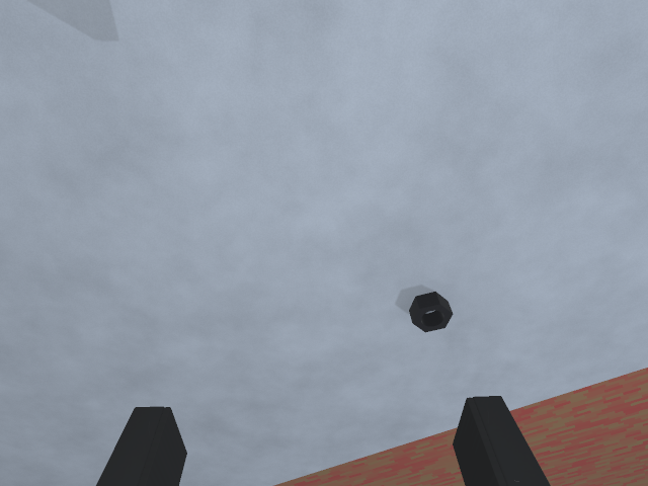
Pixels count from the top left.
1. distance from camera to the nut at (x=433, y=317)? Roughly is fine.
30 cm
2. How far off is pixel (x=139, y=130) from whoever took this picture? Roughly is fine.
22 cm
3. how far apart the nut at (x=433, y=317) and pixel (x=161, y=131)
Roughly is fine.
22 cm
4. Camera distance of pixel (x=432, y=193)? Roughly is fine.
24 cm
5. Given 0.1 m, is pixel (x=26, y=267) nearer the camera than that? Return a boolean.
false
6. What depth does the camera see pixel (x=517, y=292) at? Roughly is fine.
29 cm
